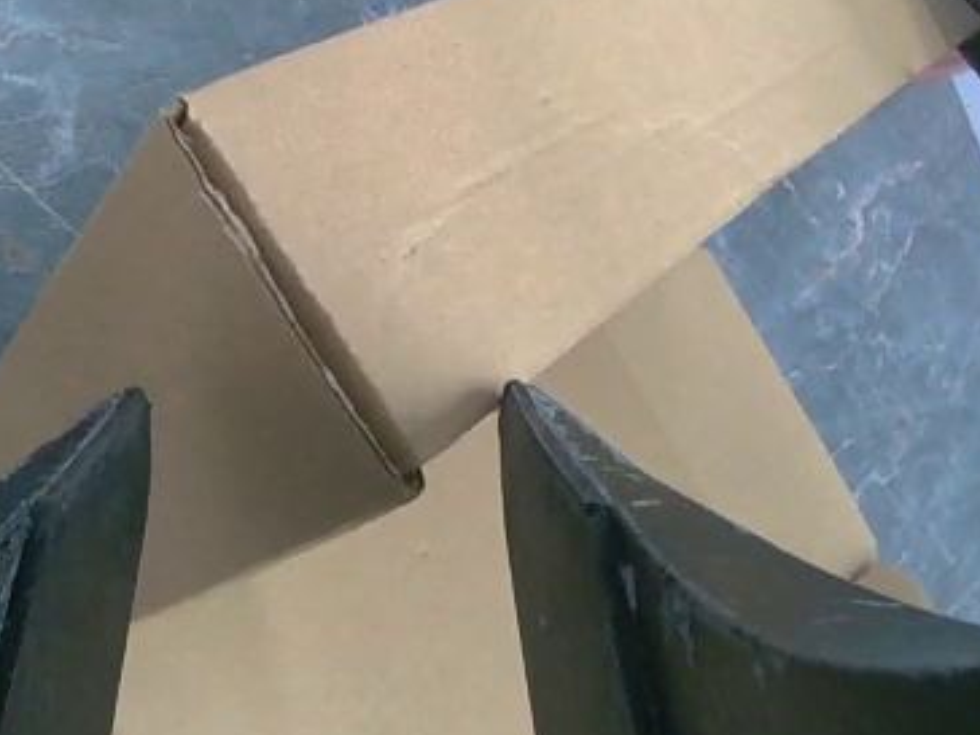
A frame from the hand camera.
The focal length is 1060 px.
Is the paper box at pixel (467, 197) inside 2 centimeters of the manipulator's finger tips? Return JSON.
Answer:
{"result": false}
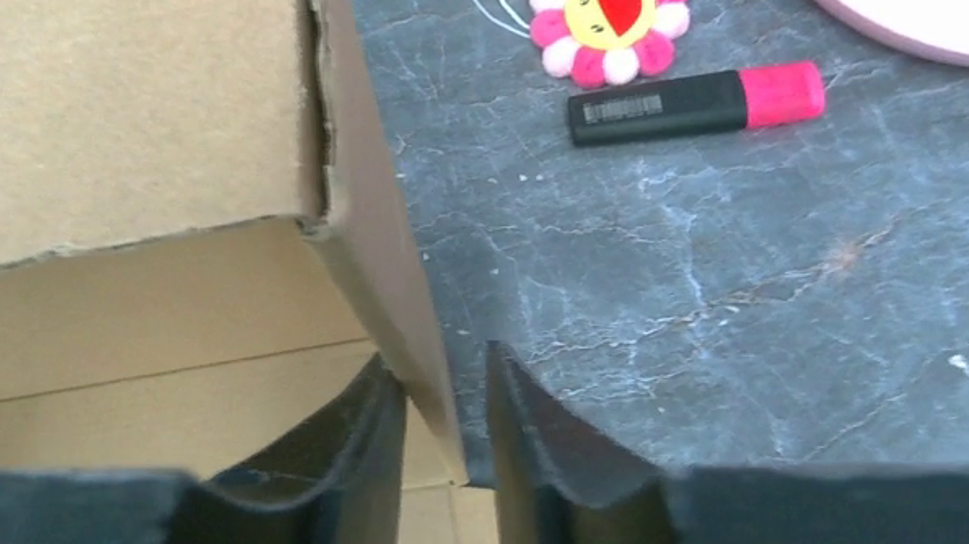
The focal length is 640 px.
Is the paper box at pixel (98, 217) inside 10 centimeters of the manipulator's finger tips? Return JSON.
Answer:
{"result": true}
